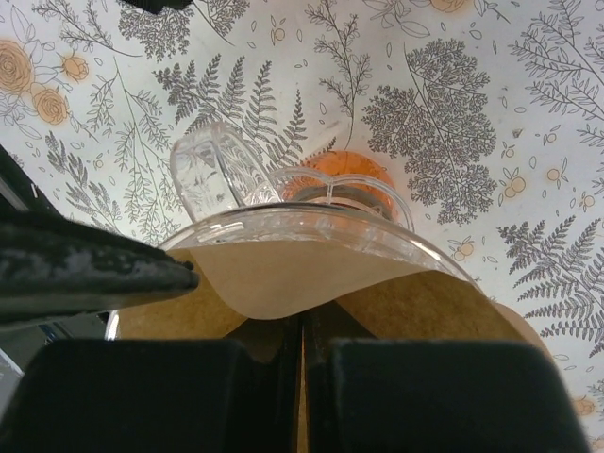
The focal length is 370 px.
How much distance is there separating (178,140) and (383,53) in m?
0.165

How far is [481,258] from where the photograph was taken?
0.950 ft

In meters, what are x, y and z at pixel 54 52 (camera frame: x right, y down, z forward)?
(-0.193, -0.137, 0.280)

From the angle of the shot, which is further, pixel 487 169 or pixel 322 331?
pixel 487 169

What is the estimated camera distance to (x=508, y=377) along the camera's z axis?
0.102ft

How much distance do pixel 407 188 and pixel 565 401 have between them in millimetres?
260

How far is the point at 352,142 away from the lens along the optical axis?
10.81 inches

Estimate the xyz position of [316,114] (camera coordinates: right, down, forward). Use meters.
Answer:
(0.008, -0.085, 0.271)

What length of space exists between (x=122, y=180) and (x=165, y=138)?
0.179 ft

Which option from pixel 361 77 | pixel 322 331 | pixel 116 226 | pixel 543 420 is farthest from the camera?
pixel 116 226

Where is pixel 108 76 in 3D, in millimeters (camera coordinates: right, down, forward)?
(-152, -118, 281)

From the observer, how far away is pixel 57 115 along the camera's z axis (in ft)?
0.969

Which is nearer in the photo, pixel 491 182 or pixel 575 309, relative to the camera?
pixel 491 182

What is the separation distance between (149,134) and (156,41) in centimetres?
6.8

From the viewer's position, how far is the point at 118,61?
0.277 m

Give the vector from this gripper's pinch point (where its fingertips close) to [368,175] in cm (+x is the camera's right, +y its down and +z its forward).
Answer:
(4.9, -6.1, 12.9)

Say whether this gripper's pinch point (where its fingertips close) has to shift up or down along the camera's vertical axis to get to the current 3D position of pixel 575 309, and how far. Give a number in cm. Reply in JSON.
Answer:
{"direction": "down", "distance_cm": 4.4}

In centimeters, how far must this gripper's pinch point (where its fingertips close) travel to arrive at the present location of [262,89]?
17.5

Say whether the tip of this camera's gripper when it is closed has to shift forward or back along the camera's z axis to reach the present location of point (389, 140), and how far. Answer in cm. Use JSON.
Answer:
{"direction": "forward", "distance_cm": 12.2}

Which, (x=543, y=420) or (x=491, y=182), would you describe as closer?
(x=543, y=420)

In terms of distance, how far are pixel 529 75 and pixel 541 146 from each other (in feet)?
0.162

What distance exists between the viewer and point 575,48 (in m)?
0.240

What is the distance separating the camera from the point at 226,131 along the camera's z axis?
0.919ft

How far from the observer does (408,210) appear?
281 millimetres

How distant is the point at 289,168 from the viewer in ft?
0.935

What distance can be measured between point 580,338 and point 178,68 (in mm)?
384

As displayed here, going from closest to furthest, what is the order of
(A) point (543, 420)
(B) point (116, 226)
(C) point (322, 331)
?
1. (A) point (543, 420)
2. (C) point (322, 331)
3. (B) point (116, 226)
